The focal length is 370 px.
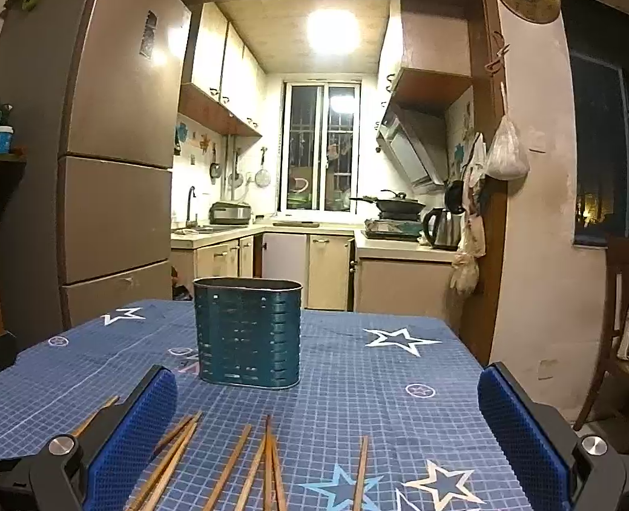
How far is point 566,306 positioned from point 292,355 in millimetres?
1424

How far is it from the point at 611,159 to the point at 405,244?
1183 mm

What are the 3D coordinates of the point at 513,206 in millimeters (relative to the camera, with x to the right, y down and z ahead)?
(787, -195, 1329)

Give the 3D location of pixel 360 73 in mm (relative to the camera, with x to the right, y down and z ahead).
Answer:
(442, -1783, 3340)

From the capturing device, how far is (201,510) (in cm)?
24.4

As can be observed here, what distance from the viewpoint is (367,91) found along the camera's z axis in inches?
135.52

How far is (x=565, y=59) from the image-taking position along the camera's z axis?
122.2 centimetres

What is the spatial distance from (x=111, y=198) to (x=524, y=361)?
170.0 cm

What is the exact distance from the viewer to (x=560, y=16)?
118.3 cm

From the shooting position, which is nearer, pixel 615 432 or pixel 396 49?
pixel 615 432

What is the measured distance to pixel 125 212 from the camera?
1.076m

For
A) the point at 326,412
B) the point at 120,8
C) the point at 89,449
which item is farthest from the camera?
the point at 120,8

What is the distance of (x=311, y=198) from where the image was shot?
370.4 cm

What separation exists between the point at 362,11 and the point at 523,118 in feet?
4.801

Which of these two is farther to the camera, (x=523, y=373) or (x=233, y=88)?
(x=233, y=88)

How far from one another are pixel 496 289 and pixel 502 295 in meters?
0.038

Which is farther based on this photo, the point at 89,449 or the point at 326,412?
the point at 326,412

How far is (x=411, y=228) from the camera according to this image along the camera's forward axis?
2184 mm

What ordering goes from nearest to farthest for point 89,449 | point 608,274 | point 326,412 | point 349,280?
point 89,449
point 326,412
point 608,274
point 349,280

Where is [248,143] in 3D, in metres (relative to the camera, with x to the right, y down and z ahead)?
(-0.652, -1.103, 3.528)

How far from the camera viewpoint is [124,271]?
3.573 ft

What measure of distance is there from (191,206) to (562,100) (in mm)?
2569

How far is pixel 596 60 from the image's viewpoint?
127.0cm
